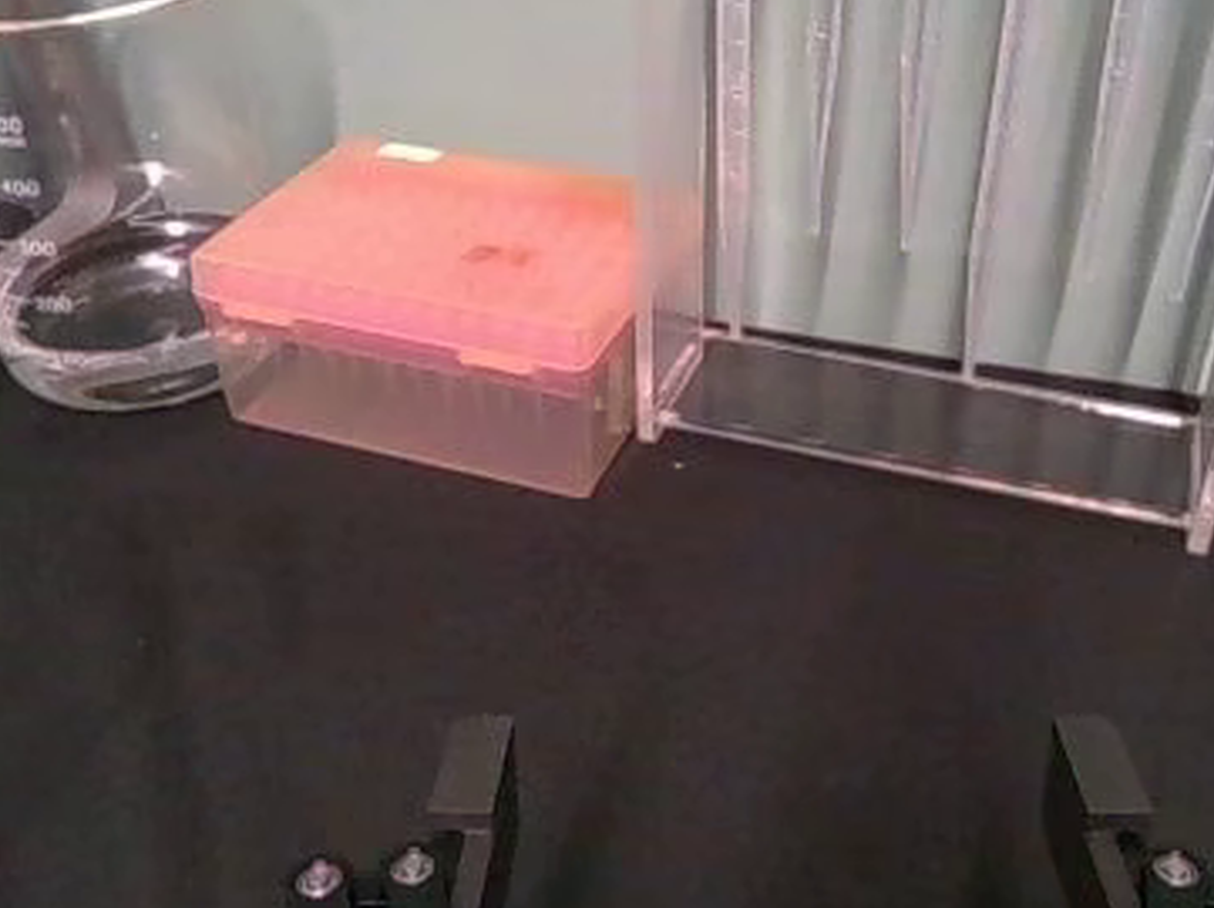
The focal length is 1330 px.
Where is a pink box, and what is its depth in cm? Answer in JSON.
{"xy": [418, 304], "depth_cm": 33.8}
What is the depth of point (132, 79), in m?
0.333
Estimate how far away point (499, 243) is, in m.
0.361
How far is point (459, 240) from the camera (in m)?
0.362
